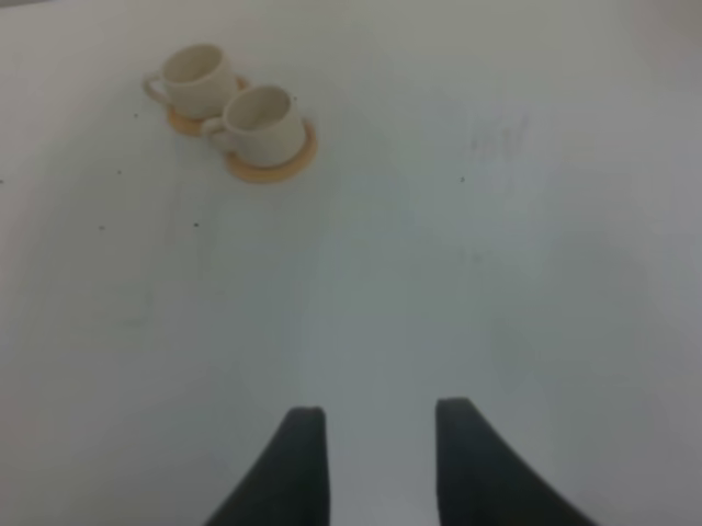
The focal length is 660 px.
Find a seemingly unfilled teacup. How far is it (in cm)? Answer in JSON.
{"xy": [199, 79], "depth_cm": 46.7}
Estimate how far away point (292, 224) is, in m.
0.43
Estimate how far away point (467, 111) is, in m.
0.47
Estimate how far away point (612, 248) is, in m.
0.38
